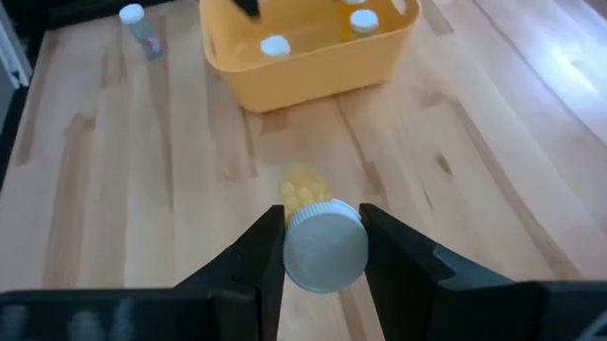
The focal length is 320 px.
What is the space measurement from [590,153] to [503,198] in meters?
0.10

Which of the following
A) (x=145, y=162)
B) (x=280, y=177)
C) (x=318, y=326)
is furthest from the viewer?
(x=145, y=162)

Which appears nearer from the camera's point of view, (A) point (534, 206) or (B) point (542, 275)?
(B) point (542, 275)

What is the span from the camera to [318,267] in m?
0.09

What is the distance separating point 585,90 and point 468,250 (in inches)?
8.52

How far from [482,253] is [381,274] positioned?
213 mm

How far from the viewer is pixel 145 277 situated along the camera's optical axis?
0.27m

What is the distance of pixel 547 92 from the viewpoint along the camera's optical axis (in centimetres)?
32.3

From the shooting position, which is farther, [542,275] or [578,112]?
[578,112]

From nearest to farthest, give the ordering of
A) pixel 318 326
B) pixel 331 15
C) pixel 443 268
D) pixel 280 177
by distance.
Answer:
pixel 443 268
pixel 318 326
pixel 280 177
pixel 331 15

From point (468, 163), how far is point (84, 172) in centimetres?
38.4

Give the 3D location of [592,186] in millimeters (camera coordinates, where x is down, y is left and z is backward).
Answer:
(13, -246, -274)

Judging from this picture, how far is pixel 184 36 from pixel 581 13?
1.588ft

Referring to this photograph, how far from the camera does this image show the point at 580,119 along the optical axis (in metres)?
0.30

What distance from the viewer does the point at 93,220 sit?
302mm

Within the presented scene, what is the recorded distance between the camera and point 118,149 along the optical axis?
340 mm

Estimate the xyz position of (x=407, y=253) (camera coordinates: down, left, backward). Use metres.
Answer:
(0.018, -0.023, -0.071)

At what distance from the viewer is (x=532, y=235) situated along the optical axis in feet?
0.85

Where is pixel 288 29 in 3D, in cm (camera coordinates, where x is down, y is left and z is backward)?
(-17.1, 1.8, -38.4)

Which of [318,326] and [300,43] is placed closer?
[318,326]

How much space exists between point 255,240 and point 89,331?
4.3cm

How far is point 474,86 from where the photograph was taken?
335 mm

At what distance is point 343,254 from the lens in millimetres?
91
